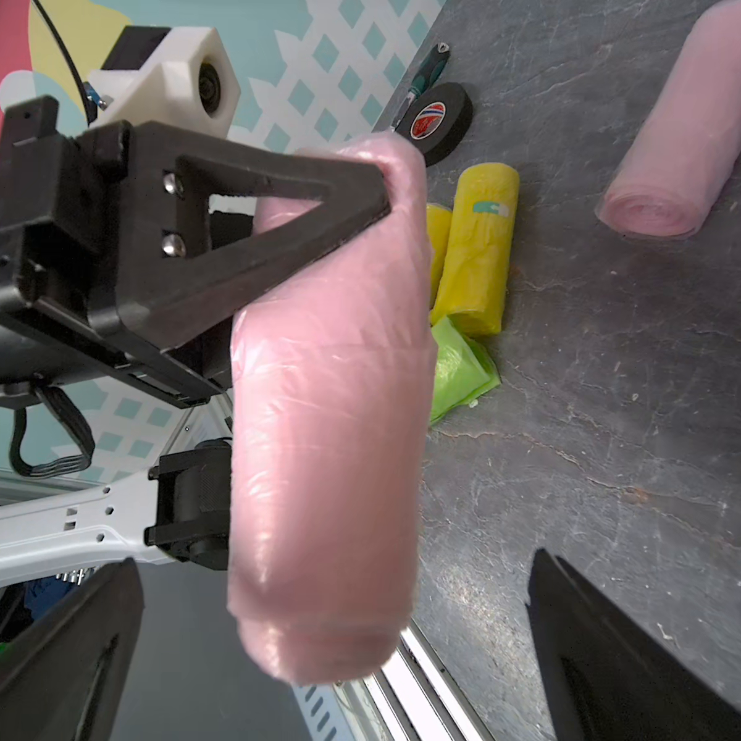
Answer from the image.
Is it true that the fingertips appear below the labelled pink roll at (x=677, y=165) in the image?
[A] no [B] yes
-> [B] yes
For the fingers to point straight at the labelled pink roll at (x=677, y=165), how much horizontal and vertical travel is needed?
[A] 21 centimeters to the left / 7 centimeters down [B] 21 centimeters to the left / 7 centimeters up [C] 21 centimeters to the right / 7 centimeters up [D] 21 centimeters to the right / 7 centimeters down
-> [C] 21 centimeters to the right / 7 centimeters up
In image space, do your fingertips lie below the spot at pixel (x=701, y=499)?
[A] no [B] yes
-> [B] yes
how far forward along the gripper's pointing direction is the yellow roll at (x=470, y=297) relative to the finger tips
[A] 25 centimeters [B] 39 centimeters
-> [A] 25 centimeters
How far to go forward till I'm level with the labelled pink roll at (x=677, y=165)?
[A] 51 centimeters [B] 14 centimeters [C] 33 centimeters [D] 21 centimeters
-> [D] 21 centimeters
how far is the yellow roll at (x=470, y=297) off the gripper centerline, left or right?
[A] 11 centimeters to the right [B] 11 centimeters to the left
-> [A] 11 centimeters to the right
